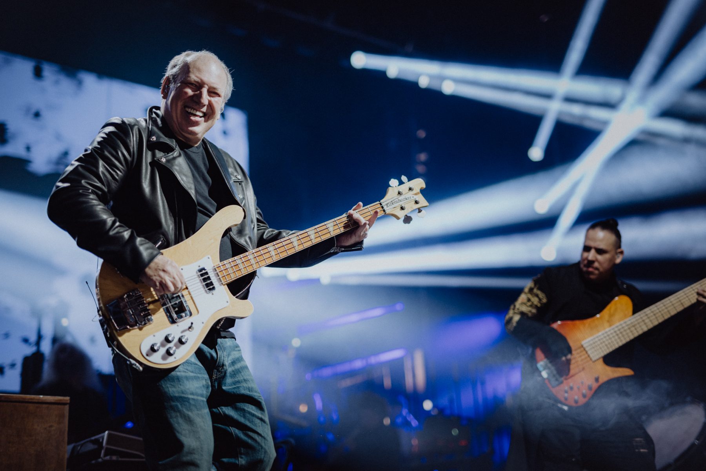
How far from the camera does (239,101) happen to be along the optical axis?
5.52 m

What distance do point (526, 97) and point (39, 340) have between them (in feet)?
17.7

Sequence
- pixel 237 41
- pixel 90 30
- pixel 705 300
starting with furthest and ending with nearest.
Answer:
pixel 237 41 > pixel 90 30 > pixel 705 300

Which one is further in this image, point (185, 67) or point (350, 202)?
point (350, 202)

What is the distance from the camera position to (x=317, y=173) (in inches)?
239

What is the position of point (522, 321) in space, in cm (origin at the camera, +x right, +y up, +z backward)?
(120, -61, -366)

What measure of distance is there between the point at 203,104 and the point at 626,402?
329 centimetres

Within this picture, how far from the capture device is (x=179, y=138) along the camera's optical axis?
227 cm

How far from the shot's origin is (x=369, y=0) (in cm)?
591

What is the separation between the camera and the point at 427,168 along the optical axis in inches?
255

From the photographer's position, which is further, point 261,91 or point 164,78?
point 261,91

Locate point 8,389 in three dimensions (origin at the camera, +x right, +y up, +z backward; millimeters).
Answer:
(-2388, -1068, -3570)

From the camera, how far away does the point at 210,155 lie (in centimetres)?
234

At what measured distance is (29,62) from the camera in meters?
4.06

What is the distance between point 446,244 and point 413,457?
243 centimetres

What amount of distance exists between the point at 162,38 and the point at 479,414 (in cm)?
513

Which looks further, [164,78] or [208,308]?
[164,78]

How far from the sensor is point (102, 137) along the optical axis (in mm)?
1999

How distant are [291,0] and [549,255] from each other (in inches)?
156

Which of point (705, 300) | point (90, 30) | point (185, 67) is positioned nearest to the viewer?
point (185, 67)

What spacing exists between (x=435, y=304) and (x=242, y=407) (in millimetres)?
4492

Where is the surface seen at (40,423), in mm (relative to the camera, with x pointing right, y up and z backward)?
(-1434, -864, -2365)

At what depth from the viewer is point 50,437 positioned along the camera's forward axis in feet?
7.84
